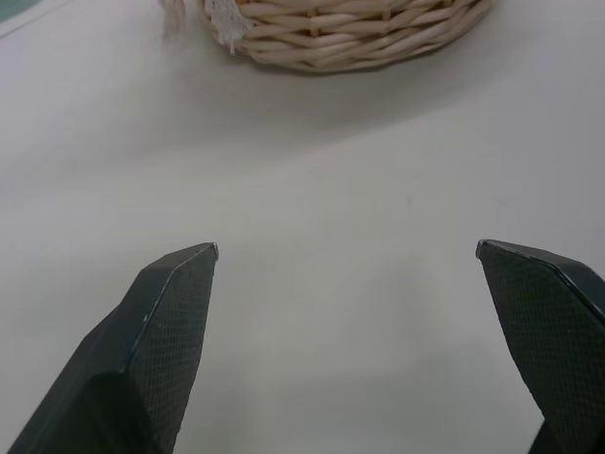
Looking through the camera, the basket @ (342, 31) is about 18.5 centimetres away.
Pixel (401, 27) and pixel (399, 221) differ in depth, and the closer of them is pixel (399, 221).
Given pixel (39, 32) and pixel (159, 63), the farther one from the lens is pixel (39, 32).
